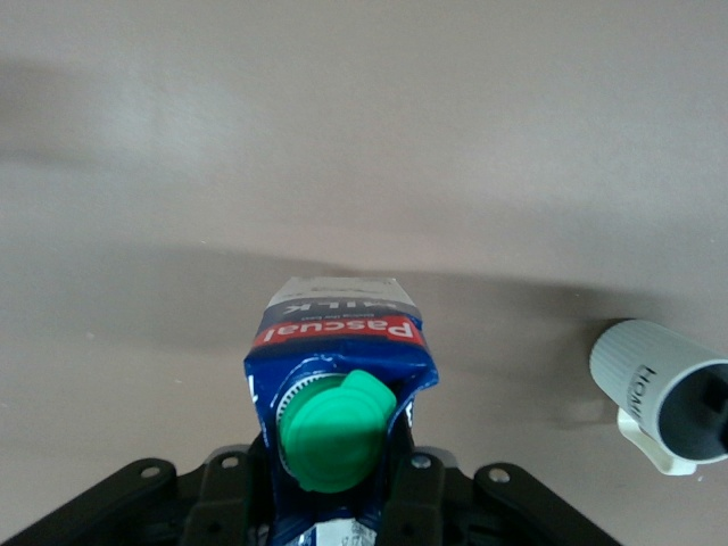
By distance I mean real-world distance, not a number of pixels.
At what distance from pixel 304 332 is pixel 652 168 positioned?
35.5 centimetres

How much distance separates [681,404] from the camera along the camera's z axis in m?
0.310

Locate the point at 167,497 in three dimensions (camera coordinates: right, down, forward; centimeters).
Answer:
(-4.9, 5.3, 10.6)

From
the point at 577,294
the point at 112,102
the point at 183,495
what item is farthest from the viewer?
the point at 577,294

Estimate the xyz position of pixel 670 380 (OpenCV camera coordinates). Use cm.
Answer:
(21.3, 7.2, 30.7)

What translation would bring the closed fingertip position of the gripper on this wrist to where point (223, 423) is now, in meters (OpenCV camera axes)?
(-0.121, 0.071, 0.238)

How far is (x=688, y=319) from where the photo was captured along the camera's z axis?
39.1cm

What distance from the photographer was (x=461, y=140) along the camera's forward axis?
1.152 ft

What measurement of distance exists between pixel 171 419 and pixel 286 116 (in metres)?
0.285

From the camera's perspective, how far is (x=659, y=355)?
329 millimetres

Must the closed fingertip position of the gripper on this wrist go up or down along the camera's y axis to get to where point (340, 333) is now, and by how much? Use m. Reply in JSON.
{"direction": "up", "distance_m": 0.045}

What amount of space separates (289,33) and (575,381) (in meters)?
0.381

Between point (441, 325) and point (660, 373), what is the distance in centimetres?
16.5

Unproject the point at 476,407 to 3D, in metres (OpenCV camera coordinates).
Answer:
(0.100, 0.120, 0.405)

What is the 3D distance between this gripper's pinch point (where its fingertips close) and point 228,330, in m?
0.245

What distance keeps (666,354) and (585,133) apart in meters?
0.182

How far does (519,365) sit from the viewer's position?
1.301 ft

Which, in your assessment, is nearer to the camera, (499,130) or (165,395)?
(499,130)

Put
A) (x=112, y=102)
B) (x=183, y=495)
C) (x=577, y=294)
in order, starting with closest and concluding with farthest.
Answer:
(x=183, y=495)
(x=112, y=102)
(x=577, y=294)

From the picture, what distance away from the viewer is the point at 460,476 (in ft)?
0.387

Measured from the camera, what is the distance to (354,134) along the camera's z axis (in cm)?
34.8

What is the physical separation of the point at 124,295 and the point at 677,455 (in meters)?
0.447

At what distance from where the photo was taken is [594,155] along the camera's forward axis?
35.6 centimetres

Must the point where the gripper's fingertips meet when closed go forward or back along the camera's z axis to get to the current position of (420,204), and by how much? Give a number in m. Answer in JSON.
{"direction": "forward", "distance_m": 0.198}

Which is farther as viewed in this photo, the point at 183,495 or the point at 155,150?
the point at 155,150

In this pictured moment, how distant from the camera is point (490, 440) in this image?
413 millimetres

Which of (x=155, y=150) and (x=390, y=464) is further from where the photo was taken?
(x=155, y=150)
